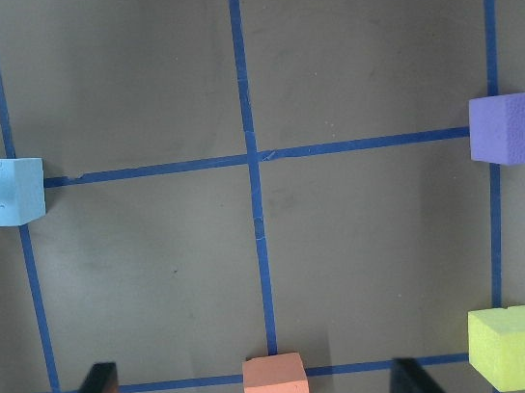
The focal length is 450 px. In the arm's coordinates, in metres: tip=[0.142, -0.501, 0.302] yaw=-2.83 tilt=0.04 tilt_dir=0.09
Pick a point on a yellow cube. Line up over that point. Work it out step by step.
Yellow cube: at (496, 328)
Spot straight below the gripper: (242, 234)
Error right in the picture ≈ 0.240 m
Error up in the picture ≈ -0.090 m
Picture right, in the arm's axes = (cos(yaw), sin(yaw)) = (cos(-2.83), sin(-2.83)) = (-0.952, -0.307)
Picture up, in the arm's axes = (-sin(yaw), cos(yaw)) = (0.307, -0.952)
Move = error right · picture right + error up · picture up = 0.240 · (-0.952, -0.307) + (-0.090) · (0.307, -0.952) = (-0.256, 0.012) m
New position = tip + move = (0.142, -0.501) + (-0.256, 0.012) = (-0.114, -0.489) m
Length of the move = √((-0.256)² + 0.012²) = 0.256 m
Already lined up (within 0.02 m)? 0.256 ≥ 0.02, so no
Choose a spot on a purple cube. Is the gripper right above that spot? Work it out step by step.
Purple cube: at (496, 117)
Spot straight below the gripper: (242, 234)
Error right in the picture ≈ 0.223 m
Error up in the picture ≈ 0.109 m
Picture right, in the arm's axes = (cos(yaw), sin(yaw)) = (cos(-2.83), sin(-2.83)) = (-0.952, -0.307)
Picture up, in the arm's axes = (-sin(yaw), cos(yaw)) = (0.307, -0.952)
Move = error right · picture right + error up · picture up = 0.223 · (-0.952, -0.307) + 0.109 · (0.307, -0.952) = (-0.179, -0.172) m
New position = tip + move = (0.142, -0.501) + (-0.179, -0.172) = (-0.037, -0.673) m
Length of the move = √((-0.179)² + (-0.172)²) = 0.248 m
Lined up (within 0.02 m)? 0.248 ≥ 0.02, so no
